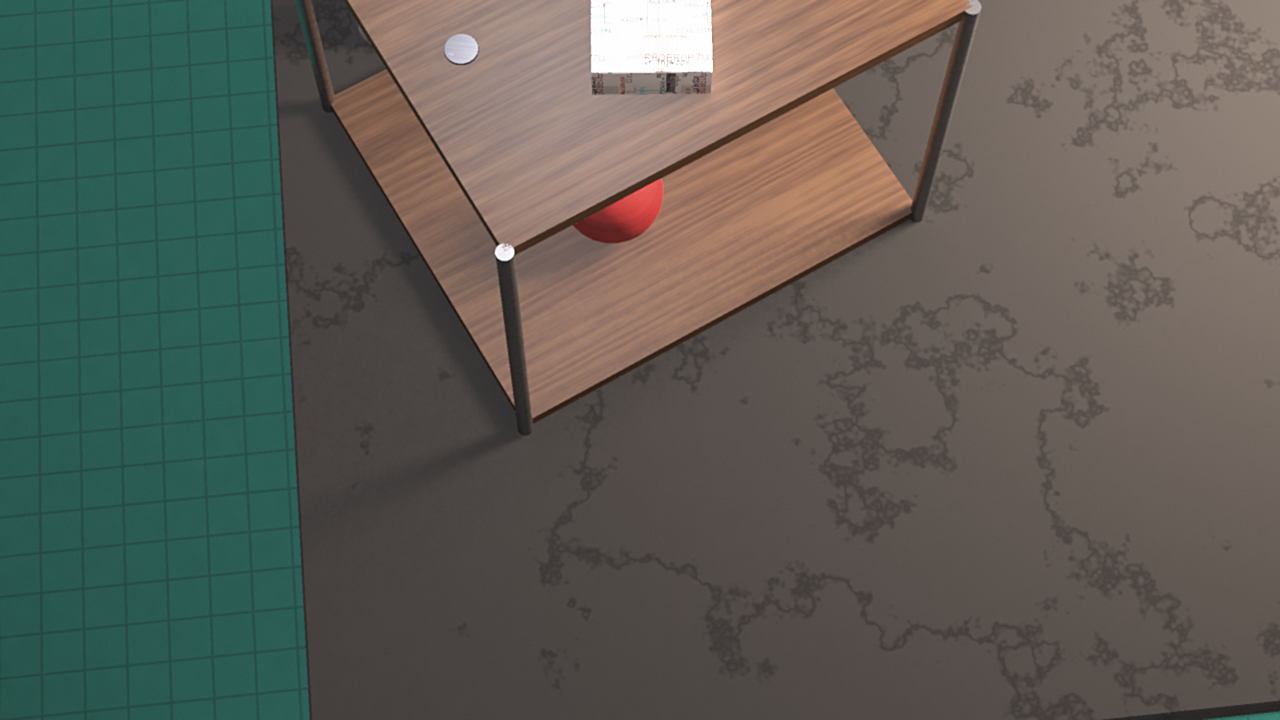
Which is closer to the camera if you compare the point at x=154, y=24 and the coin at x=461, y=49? coin at x=461, y=49
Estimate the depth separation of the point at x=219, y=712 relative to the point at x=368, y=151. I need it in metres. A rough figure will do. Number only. 0.7
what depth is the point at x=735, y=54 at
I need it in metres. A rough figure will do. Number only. 1.5
